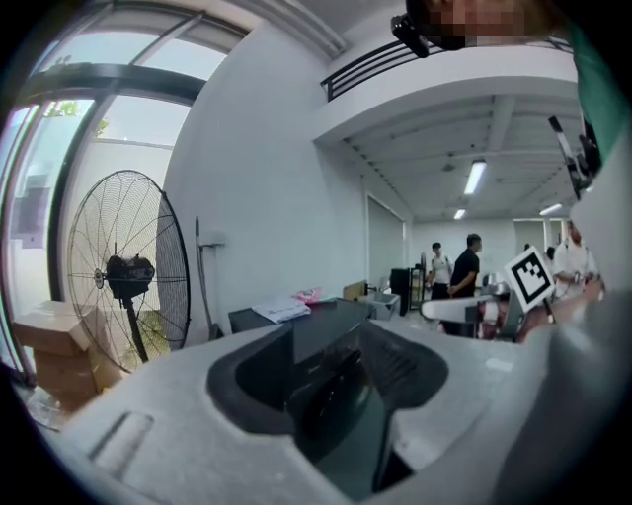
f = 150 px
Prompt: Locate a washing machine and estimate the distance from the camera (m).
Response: Washing machine not visible.

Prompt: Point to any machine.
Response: (316, 321)

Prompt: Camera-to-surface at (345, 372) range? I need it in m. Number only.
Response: 0.47

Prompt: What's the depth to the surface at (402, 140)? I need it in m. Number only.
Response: 1.58

